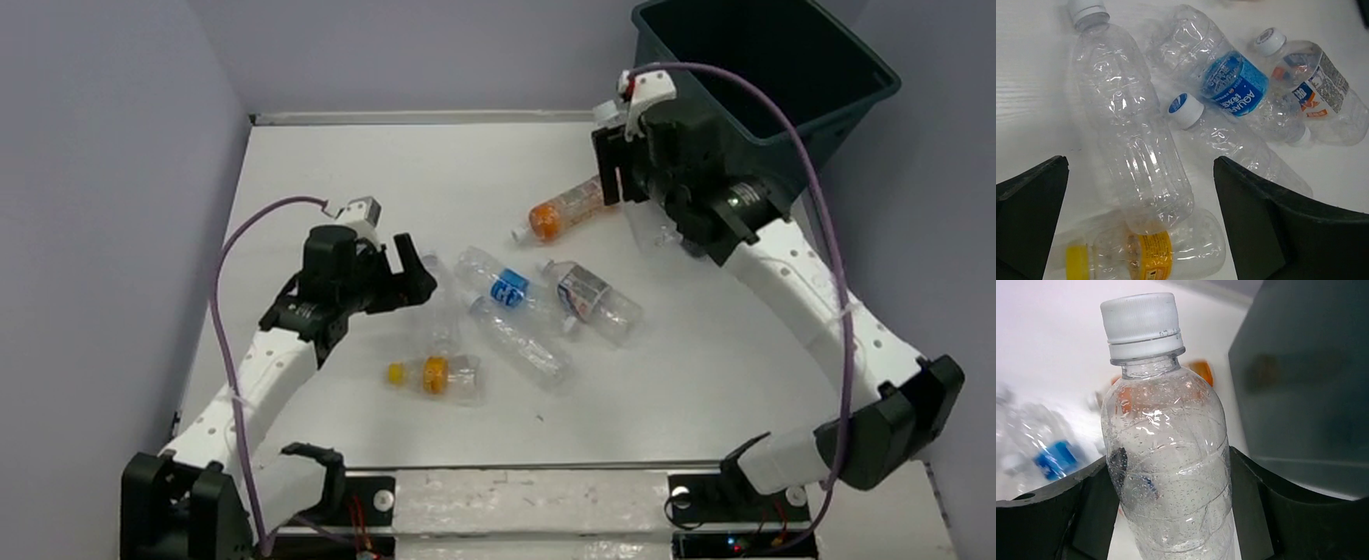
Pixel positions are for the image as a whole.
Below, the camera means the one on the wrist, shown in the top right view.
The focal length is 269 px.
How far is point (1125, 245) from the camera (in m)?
0.24
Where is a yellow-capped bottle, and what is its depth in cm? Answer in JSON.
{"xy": [1142, 252], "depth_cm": 22.8}
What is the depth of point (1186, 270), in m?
0.28
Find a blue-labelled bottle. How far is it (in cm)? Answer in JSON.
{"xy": [1225, 74], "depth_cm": 25.9}
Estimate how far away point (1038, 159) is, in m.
0.24
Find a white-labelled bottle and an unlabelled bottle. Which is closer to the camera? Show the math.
White-labelled bottle: at (1314, 91), depth ≈ 30.2 cm
Unlabelled bottle: at (1129, 132), depth ≈ 22.7 cm
Depths: 22.7 < 30.2
Closer: unlabelled bottle
